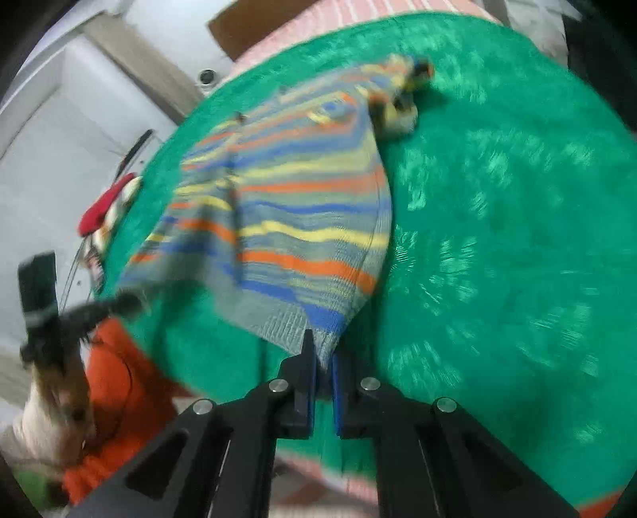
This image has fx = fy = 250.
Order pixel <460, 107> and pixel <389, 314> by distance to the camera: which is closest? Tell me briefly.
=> The nearer to the camera, of pixel <460, 107> and pixel <389, 314>, is pixel <389, 314>.
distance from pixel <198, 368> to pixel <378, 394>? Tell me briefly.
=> distance from pixel <198, 368> to pixel <378, 394> is roughly 7.3 inches
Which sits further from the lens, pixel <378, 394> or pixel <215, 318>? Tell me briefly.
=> Given pixel <215, 318> and pixel <378, 394>, the farther one from the lens is pixel <215, 318>.
